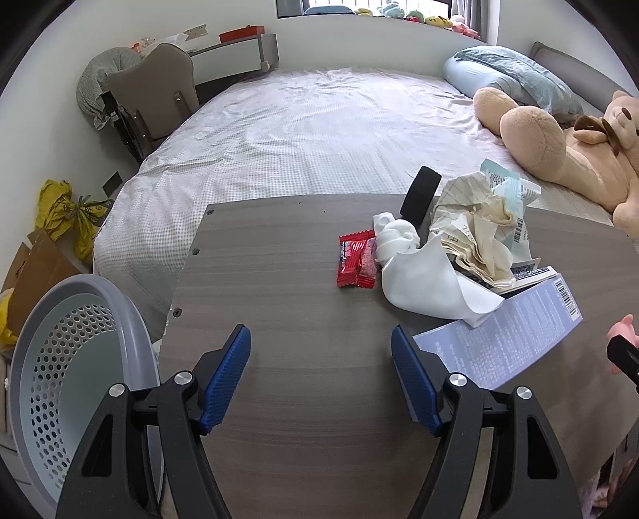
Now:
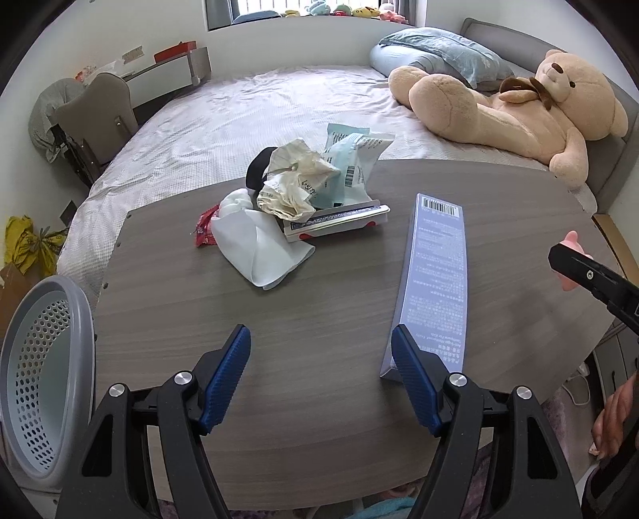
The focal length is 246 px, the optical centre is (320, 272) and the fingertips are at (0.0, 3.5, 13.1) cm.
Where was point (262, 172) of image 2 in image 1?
[430, 201]
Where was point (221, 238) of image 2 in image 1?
[407, 287]
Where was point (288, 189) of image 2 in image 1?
[486, 242]
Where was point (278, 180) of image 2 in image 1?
[467, 224]
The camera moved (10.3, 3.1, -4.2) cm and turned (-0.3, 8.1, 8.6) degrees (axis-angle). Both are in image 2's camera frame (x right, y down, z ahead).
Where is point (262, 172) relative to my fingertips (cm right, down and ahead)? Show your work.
Match in image 1: (430, 201)
Lens distortion: too large to triangulate
Depth by eye ~ 21.9 cm
Right of the camera ~ -5.6 cm
Down from the camera ~ -9.7 cm
Offset = (right, down, depth) - fingertips = (-5.6, -9.7, 21.9) - (0.0, 3.5, 13.1) = (-5.6, -13.2, 8.8) cm
Between the fingers? no
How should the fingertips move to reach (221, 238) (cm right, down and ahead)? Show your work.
Match in image 1: (407, 287)
Lens distortion: small
Without the rotation = (407, 287) rotated by (0.3, -8.1, -8.6) degrees = (371, 275)
Shift in x = 371 - 221 = 150 px
Pixels from centre = 371 - 320 = 51 px
Depth = (focal length * move right - pixels from centre * move ahead) / shift = (246 * 10.3 - 51 * (-4.2)) / 150 = (2533.8 - (-214.2)) / 150 = 2748 / 150 = 18.3 cm
Right of the camera ~ -7.9 cm
Down from the camera ~ -2.7 cm
Offset = (right, down, depth) - fingertips = (-7.9, -2.7, 18.3) - (0.0, 3.5, 13.1) = (-7.9, -6.2, 5.2) cm
Between the fingers? no
